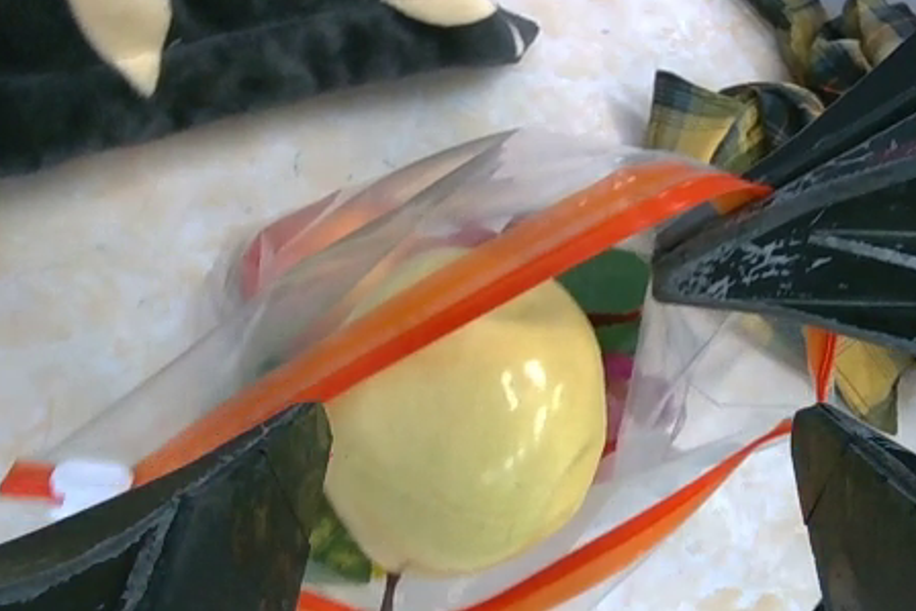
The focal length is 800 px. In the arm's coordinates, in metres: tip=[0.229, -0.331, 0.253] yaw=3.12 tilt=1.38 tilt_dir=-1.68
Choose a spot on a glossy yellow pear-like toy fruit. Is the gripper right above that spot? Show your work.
Glossy yellow pear-like toy fruit: pixel (467, 448)
Going straight down, the gripper lands at: (491, 482)
Error right in the picture ≈ -0.006 m
Error up in the picture ≈ 0.007 m
Picture right, in the arm's axes = (cos(yaw), sin(yaw)) = (cos(3.12), sin(3.12)) = (-1.000, 0.022)
Picture up, in the arm's axes = (-sin(yaw), cos(yaw)) = (-0.022, -1.000)
Move = error right · picture right + error up · picture up = -0.006 · (-1.000, 0.022) + 0.007 · (-0.022, -1.000) = (0.006, -0.007) m
Target = tip + move = (0.229, -0.331) + (0.006, -0.007) = (0.235, -0.338) m
Length of the move = √(0.006² + (-0.007)²) = 0.009 m
Lined up (within 0.02 m)? 0.009 < 0.02, so yes
